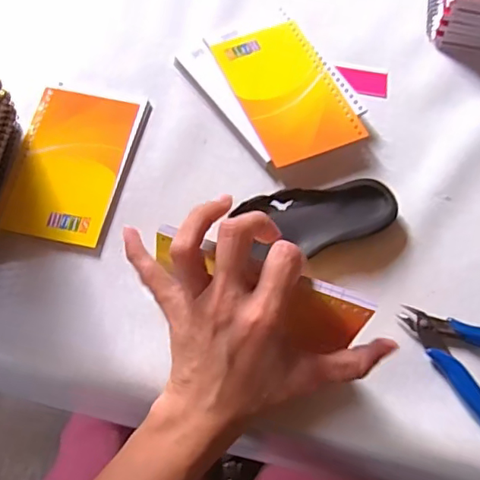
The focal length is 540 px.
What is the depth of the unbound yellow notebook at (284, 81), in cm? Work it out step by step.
Endpoints: (175, 57), (369, 135)
Real span ≈ 17.4 cm
Span in the image = √((369 − 175)² + (135 − 57)²) = 209 px
Depth = focal length × real span / span in the image = 540 × 17.4 / 209 = 45.0 cm
